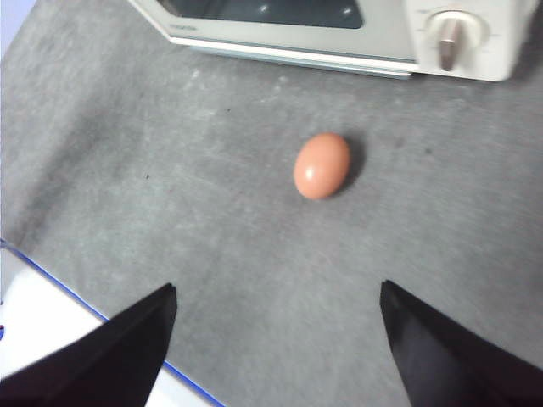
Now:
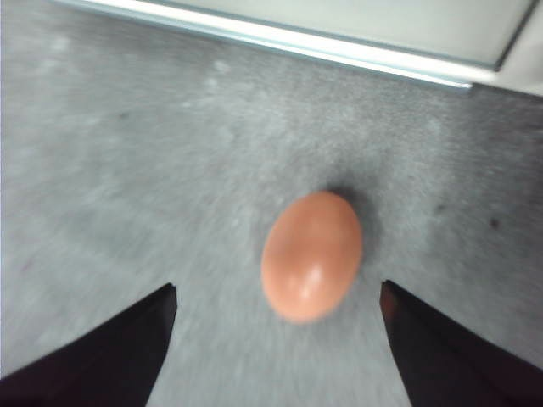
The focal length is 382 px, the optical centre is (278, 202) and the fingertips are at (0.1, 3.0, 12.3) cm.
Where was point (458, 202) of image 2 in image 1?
[409, 141]
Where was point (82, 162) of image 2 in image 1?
[205, 135]
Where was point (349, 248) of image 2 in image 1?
[340, 157]
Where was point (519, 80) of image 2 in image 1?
[432, 68]
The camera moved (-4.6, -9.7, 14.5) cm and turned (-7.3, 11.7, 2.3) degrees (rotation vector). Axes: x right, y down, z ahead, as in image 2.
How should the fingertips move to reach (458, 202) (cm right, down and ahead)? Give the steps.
In image 1: (409, 141)
Lens distortion: small
Without the rotation = (409, 141) rotated by (7.3, -11.7, -2.3) degrees = (325, 90)
Parallax in x = 325 - 458 = -133 px
Pixels from centre = 325 - 278 = 47 px
Depth = (focal length * move right - pixels from centre * move ahead) / parallax = (382 * (-4.6) - 47 * 14.5) / (-133) = (-1757.2 - 681.5) / (-133) = -2438.7 / (-133) = 18.3 cm
Right of the camera = (x - centre x) * depth / focal length = (458 - 278) * 18.3 / 382 = 8.6 cm
Down from the camera = (y - centre y) * depth / focal length = (202 - 202) * 18.3 / 382 = 0.0 cm
From the fingertips = (right, down, depth) - fingertips = (8.6, 0.0, 18.3) - (0.1, 3.0, 12.3) = (8.5, -3.0, 6.0) cm
Between the fingers? no
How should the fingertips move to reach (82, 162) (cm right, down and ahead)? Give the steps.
In image 1: (205, 135)
Lens distortion: small
Without the rotation = (205, 135) rotated by (7.3, -11.7, -2.3) degrees = (112, 82)
Parallax in y = 82 - 162 = -80 px
Pixels from centre = 82 - 202 = -120 px
Depth = (focal length * move down - pixels from centre * move ahead) / parallax = (382 * (-9.7) - (-120) * 14.5) / (-80) = (-3705.4 - (-1740)) / (-80) = -1965.4 / (-80) = 24.6 cm
Right of the camera = (x - centre x) * depth / focal length = (82 - 278) * 24.6 / 382 = -12.6 cm
Down from the camera = (y - centre y) * depth / focal length = (162 - 202) * 24.6 / 382 = -2.6 cm
From the fingertips = (right, down, depth) - fingertips = (-12.6, -2.6, 24.6) - (0.1, 3.0, 12.3) = (-12.7, -5.6, 12.3) cm
Between the fingers? no
